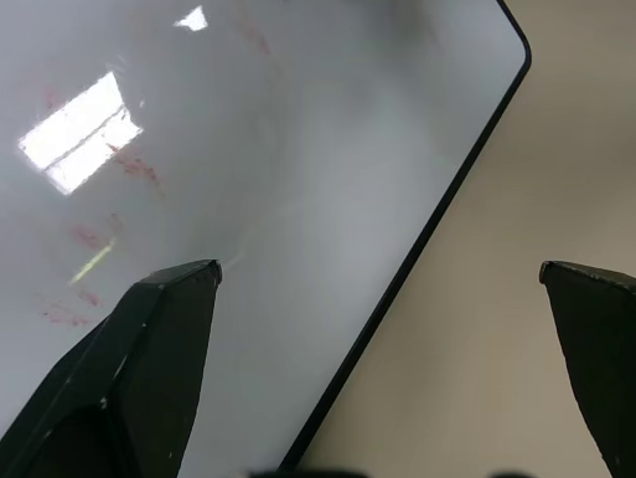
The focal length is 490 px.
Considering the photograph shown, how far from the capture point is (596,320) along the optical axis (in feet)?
0.266

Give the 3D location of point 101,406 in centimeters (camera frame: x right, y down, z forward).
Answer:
(-2.6, 2.0, 5.9)

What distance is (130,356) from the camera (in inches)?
2.54

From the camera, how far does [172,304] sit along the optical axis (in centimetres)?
7.7

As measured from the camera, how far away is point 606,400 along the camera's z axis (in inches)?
3.08

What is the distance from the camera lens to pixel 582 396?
86 mm

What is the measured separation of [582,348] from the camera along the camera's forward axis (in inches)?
3.40

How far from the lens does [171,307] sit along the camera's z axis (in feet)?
0.249

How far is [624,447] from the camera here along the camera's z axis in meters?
0.074

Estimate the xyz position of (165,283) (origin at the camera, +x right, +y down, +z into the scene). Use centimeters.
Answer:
(-2.4, 0.7, 7.9)

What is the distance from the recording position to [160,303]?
74 millimetres

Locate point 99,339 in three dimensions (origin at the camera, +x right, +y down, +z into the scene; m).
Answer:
(-0.029, 0.014, 0.067)
